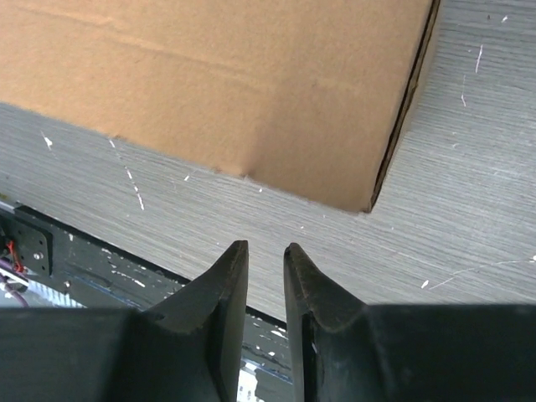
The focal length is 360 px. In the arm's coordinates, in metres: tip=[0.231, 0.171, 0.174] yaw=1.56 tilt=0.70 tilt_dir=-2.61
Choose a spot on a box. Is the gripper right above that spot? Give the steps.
Box: pixel (261, 88)
Spot straight below the gripper: (347, 174)
Error right in the image ≈ 0.016 m (as if seen from straight overhead; perspective puts the point's pixel left of the landing spot)
Error up in the image ≈ 0.062 m
Image right, in the arm's axes = (cos(yaw), sin(yaw)) = (cos(1.56), sin(1.56)) = (0.011, 1.000)
Image up, in the arm's axes = (-sin(yaw), cos(yaw)) = (-1.000, 0.011)
Move = error right × image right + error up × image up = 0.016 × (0.011, 1.000) + 0.062 × (-1.000, 0.011) = (-0.062, 0.017) m
Goal = tip + move = (0.231, 0.171) + (-0.062, 0.017) = (0.169, 0.188) m
Length of the move = √((-0.062)² + 0.017²) = 0.064 m
Lined up (within 0.02 m)? 0.064 ≥ 0.02, so no
